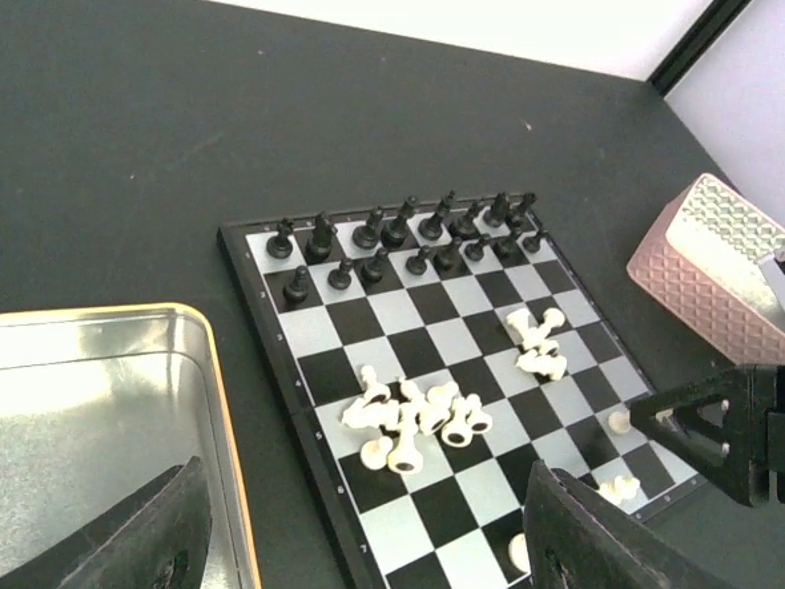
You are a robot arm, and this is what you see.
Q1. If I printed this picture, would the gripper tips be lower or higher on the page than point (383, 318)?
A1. Lower

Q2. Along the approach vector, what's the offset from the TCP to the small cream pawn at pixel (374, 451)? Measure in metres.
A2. 0.152 metres

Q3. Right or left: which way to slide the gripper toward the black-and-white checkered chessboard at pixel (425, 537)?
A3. Right

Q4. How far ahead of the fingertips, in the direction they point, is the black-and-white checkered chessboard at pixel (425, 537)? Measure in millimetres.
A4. 127 millimetres

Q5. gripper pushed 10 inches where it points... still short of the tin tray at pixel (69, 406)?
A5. No

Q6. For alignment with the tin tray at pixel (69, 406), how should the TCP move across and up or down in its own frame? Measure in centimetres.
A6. Left 15.7 centimetres and down 8.7 centimetres

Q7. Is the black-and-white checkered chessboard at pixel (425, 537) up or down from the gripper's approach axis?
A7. Down

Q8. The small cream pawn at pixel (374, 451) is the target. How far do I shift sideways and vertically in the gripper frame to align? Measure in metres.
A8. Right 0.001 metres and down 0.118 metres

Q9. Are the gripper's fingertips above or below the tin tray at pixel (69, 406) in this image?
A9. Below

